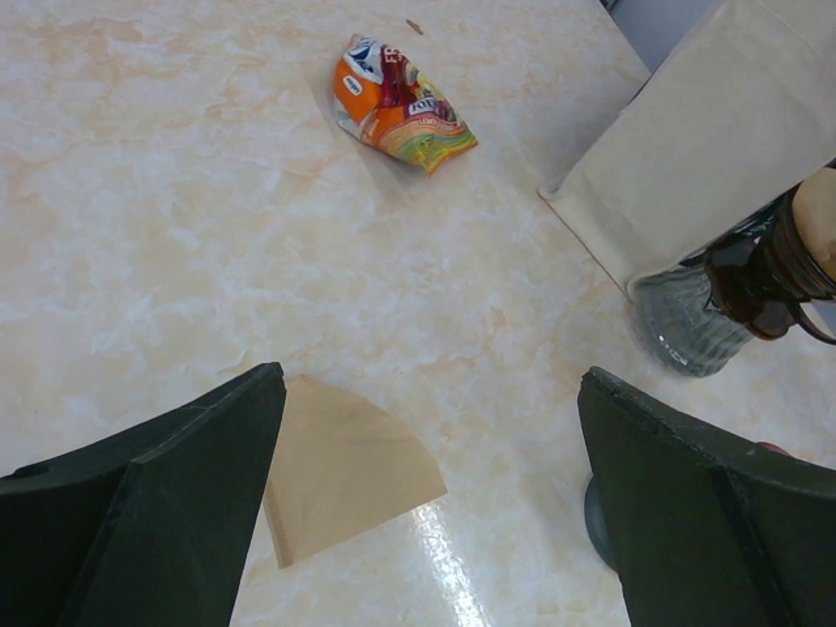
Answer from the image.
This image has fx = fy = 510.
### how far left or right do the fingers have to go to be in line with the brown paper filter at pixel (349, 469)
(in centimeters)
5.1 to the left

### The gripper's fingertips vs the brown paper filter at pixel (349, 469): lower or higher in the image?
higher

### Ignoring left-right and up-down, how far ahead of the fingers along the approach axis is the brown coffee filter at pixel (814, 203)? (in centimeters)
20.0

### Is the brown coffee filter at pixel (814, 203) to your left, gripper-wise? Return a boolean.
false

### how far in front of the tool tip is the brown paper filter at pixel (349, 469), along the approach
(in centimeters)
5.5

